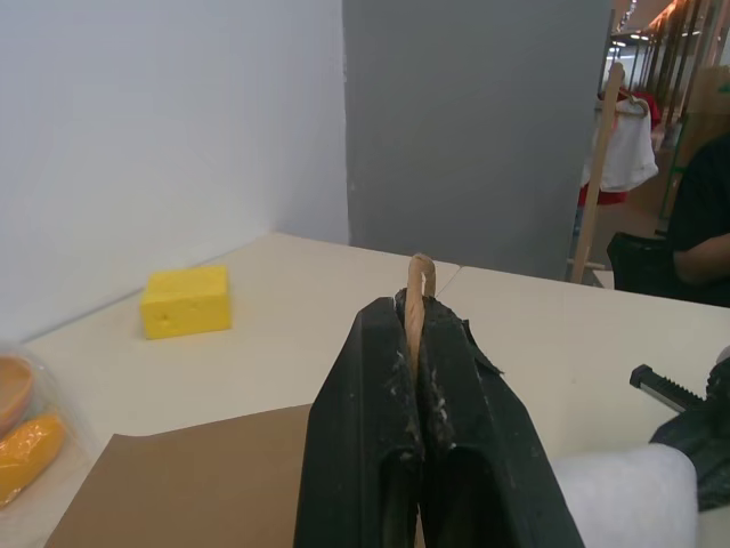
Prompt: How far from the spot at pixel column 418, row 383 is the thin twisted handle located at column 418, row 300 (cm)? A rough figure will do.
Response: 2

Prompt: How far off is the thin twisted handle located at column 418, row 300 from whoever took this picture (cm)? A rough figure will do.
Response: 8

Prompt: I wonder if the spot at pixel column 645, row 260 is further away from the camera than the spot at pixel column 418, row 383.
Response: yes

